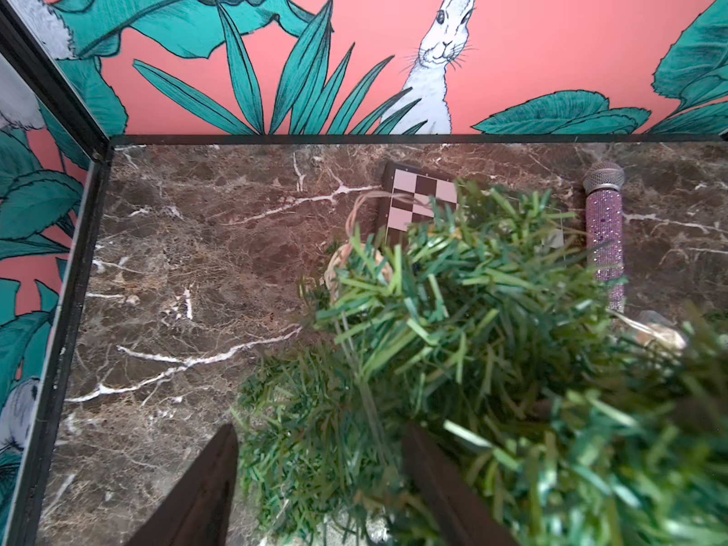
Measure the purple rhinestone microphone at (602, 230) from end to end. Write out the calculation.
Physical span ≈ 18.8 cm
Opposite edges: (602, 281), (604, 161)
Span in the image = sqrt((604 - 602)^2 + (281 - 161)^2) = 120 px
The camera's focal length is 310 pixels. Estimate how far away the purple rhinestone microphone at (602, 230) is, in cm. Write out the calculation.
Distance from the camera = focal length * physical span / span in the image = 310 * 18.8 / 120 = 48.6 cm
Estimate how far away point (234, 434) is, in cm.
9.2
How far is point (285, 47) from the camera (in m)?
0.411
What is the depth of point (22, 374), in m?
0.372
